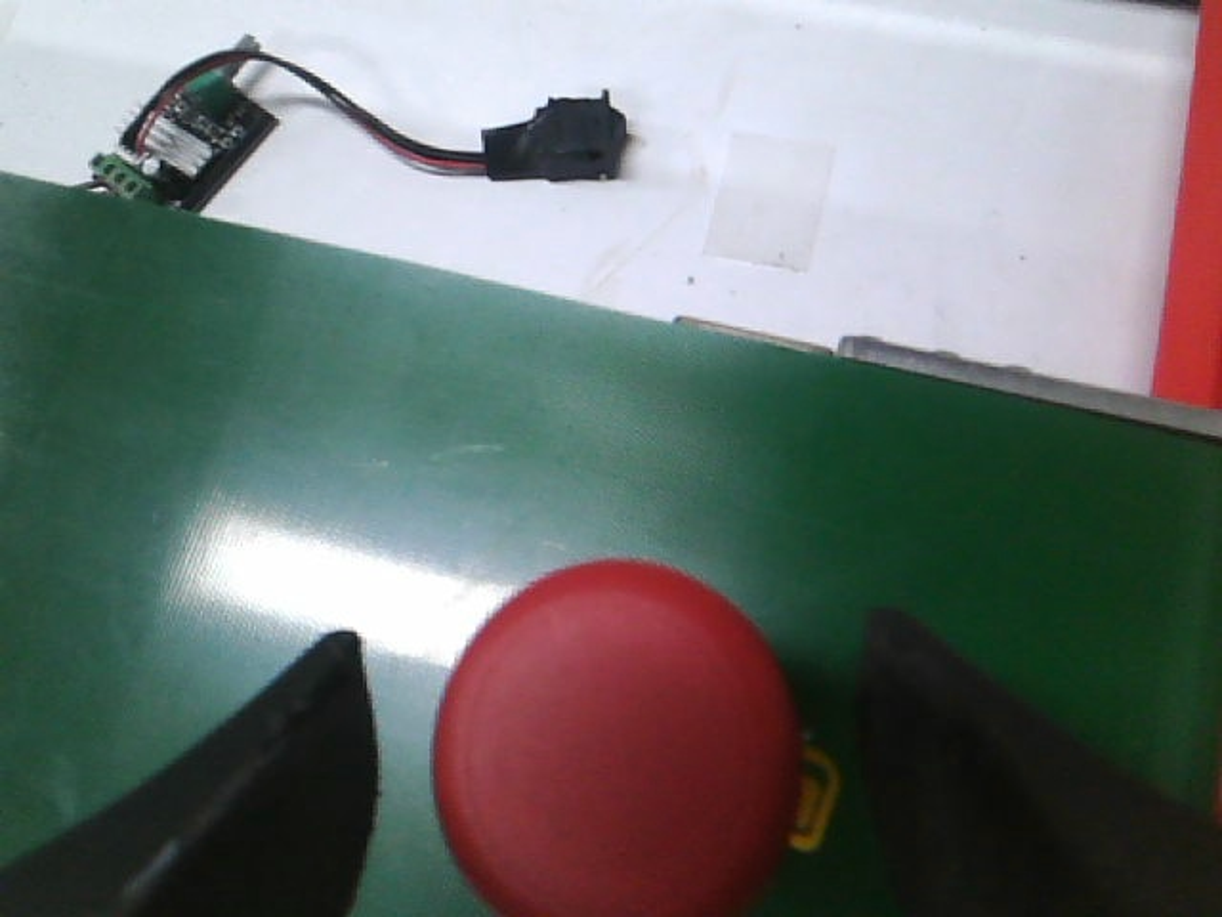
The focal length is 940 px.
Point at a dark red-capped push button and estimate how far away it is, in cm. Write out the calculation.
Position in the image: (617, 746)
Edge pixels: (436, 738), (799, 738)
Size in pixels = 799 - 436 = 363 px
Actual size: about 3.9 cm
Distance from the camera = focal length * actual size / size in pixels = 940 * 3.9 / 363 = 10.1 cm
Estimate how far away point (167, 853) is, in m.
0.070
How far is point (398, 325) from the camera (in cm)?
19.3
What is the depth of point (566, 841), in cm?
9.7
